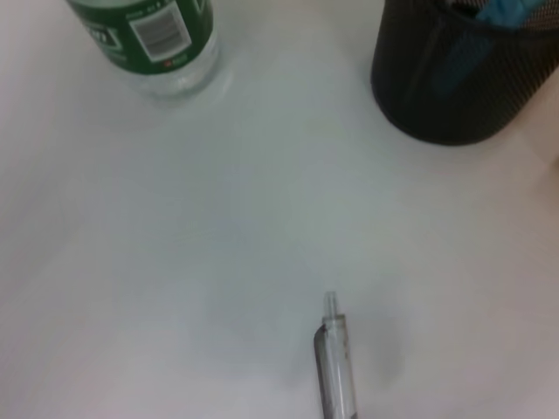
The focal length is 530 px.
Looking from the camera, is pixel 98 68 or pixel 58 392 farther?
pixel 98 68

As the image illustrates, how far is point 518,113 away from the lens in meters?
0.273

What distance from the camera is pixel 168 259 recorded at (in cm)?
26.2

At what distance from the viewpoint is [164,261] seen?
0.262 metres

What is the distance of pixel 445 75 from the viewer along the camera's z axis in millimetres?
208

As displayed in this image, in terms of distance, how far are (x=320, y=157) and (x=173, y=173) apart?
0.252ft

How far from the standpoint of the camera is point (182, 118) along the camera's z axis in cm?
28.2

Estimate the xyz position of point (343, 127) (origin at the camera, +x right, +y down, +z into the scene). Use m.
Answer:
(0.030, -0.043, 0.276)

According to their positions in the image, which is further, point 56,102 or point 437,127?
point 56,102

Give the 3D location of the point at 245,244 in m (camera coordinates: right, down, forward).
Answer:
(-0.020, 0.017, 0.262)

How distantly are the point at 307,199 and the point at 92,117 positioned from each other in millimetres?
124

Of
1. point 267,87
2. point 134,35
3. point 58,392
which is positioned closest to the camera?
point 134,35

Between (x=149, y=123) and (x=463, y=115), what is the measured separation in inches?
6.22

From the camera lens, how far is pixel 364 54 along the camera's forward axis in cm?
28.7

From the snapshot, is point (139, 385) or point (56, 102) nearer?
point (139, 385)

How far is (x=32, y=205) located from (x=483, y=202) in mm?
227

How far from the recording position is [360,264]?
0.257 meters

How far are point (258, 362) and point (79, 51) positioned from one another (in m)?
0.196

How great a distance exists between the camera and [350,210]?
26.4cm

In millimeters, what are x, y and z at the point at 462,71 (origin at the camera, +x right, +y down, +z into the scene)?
(67, -53, 201)

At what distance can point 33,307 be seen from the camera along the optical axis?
0.852 feet

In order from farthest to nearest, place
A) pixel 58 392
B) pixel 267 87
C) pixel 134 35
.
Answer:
pixel 267 87
pixel 58 392
pixel 134 35

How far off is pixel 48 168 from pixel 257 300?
5.12 inches
